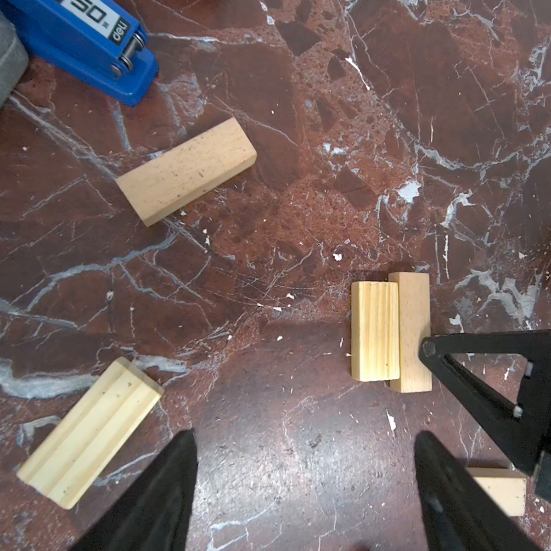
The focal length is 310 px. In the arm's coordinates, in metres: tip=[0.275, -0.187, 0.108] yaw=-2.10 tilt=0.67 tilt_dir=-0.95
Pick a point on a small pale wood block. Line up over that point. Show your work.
Small pale wood block: at (61, 469)
Going straight down, the gripper lands at: (254, 386)
Offset right in the image: about -0.093 m
Offset up in the image: about -0.027 m
Image right, in the arm's axes = (cos(yaw), sin(yaw)) = (cos(-2.10), sin(-2.10)) = (-0.505, -0.863)
Image up, in the arm's axes = (-sin(yaw), cos(yaw)) = (0.863, -0.505)
Move = offset right * image right + offset up * image up = -0.093 * (-0.505, -0.863) + (-0.027) * (0.863, -0.505) = (0.024, 0.094) m
Target = tip + move = (0.275, -0.187) + (0.024, 0.094) = (0.299, -0.093) m
Length of the move = sqrt(0.024^2 + 0.094^2) = 0.097 m
Lined up before moving (within 0.02 m)? 0.097 >= 0.02, so no
